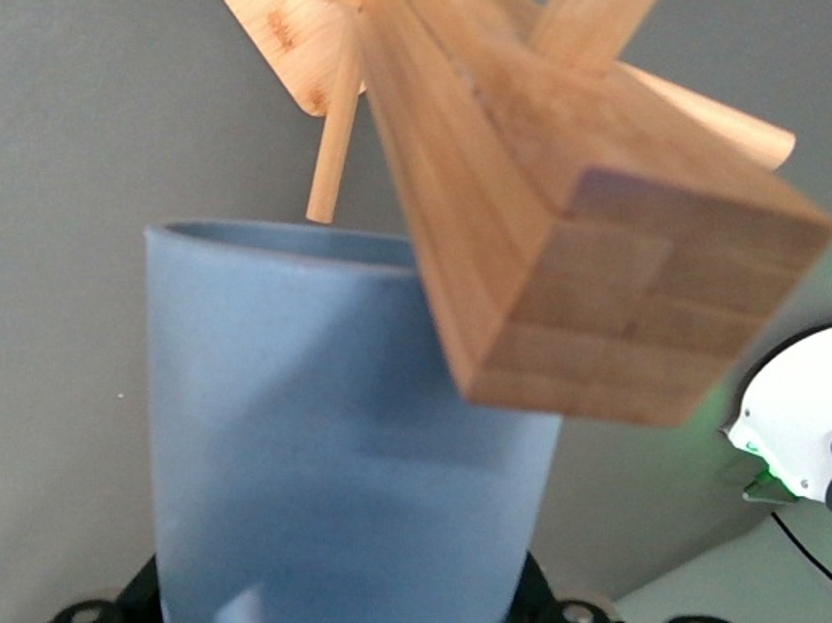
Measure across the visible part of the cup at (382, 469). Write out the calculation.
Actual span ≈ 6.6 cm
Opposite edges: (153, 469), (548, 469)
Span in pixels = 548 − 153 = 395 px
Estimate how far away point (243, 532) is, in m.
0.093
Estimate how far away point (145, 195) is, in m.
0.400
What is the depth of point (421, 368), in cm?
8.0
